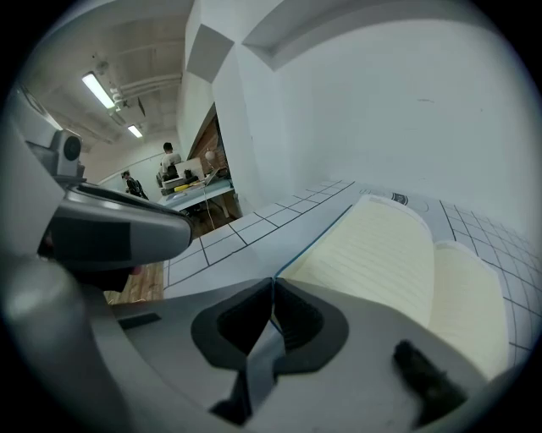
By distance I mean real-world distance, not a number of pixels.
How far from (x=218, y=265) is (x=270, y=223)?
0.127 metres

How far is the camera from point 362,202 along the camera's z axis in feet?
0.917

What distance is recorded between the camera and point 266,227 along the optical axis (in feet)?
0.826

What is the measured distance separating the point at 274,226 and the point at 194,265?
160mm

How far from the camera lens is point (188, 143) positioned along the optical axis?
225.4cm

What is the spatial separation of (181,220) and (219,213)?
2604mm

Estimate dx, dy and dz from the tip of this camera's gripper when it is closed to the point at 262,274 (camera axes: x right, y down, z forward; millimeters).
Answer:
(-6, 21, 47)

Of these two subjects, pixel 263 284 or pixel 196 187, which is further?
pixel 196 187

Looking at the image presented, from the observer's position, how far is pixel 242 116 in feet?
1.584

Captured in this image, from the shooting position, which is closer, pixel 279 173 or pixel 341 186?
pixel 341 186

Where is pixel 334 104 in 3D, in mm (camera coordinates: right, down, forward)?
(221, -407, 352)

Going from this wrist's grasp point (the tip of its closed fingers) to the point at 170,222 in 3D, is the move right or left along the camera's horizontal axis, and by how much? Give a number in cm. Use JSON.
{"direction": "left", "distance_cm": 5.2}

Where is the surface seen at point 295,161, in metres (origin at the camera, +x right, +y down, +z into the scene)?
(0.112, -0.276, 0.617)

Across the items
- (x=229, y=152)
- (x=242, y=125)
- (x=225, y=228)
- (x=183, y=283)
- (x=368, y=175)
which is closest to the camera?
(x=183, y=283)

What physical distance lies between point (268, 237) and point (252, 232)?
0.036 m

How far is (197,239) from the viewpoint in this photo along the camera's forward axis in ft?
0.810

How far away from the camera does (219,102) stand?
23.50 inches

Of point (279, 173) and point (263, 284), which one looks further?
point (279, 173)

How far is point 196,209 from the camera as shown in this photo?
2.534 meters

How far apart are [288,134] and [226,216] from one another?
1.928 meters

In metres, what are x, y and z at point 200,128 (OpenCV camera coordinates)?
(-0.940, -1.128, 1.336)

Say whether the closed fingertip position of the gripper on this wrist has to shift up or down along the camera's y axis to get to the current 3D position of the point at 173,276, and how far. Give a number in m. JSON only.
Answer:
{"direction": "down", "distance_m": 0.042}

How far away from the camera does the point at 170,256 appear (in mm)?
65

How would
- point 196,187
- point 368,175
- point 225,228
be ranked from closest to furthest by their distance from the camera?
point 225,228, point 368,175, point 196,187

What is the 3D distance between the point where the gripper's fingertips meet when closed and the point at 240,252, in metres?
0.101

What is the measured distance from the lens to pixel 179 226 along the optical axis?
0.067 m

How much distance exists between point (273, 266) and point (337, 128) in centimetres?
51.1
